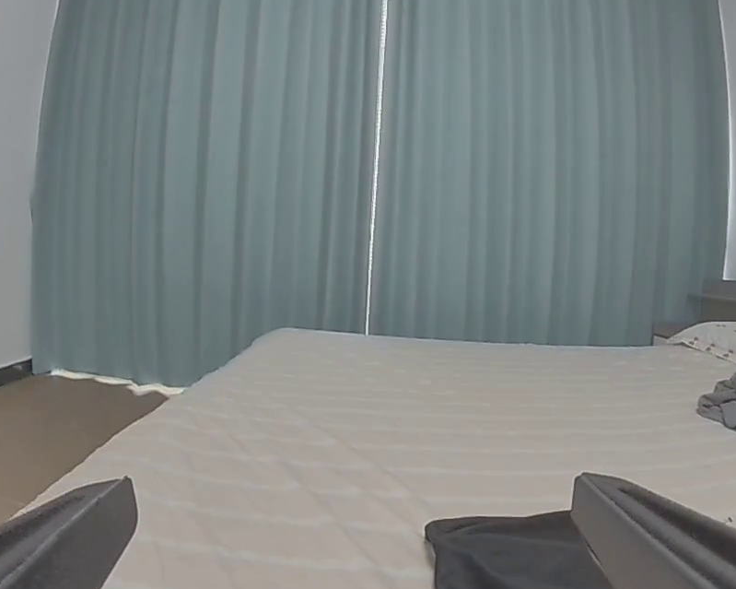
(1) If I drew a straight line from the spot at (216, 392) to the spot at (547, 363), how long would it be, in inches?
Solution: About 38.1 inches
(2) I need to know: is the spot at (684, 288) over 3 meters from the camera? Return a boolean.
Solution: False
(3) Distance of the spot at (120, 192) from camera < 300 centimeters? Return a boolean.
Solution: True
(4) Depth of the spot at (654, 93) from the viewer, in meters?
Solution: About 1.883 meters
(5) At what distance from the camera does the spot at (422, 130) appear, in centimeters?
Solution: About 191.3 centimeters
